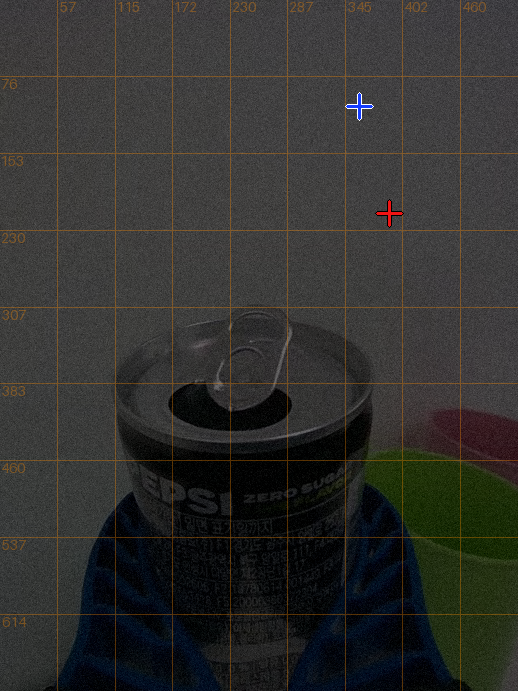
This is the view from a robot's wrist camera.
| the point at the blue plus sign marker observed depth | 40.4 cm |
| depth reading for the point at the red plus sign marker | 45.5 cm |
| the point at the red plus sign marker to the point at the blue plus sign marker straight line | 11.0 cm |
